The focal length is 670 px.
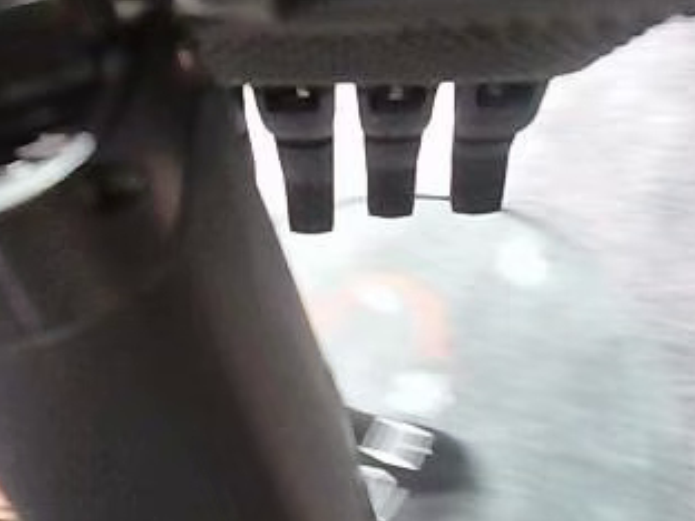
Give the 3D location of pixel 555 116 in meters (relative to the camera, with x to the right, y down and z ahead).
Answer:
(0.252, -0.177, 0.825)

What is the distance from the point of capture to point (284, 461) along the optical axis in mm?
84

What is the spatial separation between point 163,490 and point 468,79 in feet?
0.20

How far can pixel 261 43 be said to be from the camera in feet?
0.21

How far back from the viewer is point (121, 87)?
5.7cm

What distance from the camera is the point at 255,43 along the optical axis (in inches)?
2.49

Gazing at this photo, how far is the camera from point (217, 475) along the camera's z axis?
7.9cm

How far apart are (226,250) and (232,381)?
0.051 feet

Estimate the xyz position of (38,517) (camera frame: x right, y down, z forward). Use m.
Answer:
(-0.036, 0.030, 0.076)

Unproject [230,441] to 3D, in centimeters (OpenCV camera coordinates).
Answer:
(-1.4, 2.1, 7.7)

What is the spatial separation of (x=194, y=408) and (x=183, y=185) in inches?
1.01

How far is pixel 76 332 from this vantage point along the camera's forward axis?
63mm

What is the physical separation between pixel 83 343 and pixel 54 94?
0.02 m

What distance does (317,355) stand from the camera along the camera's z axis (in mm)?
88

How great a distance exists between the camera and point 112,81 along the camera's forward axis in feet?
0.18

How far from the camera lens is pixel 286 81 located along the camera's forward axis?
74mm

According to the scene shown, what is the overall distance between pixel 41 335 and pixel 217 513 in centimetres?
3.5
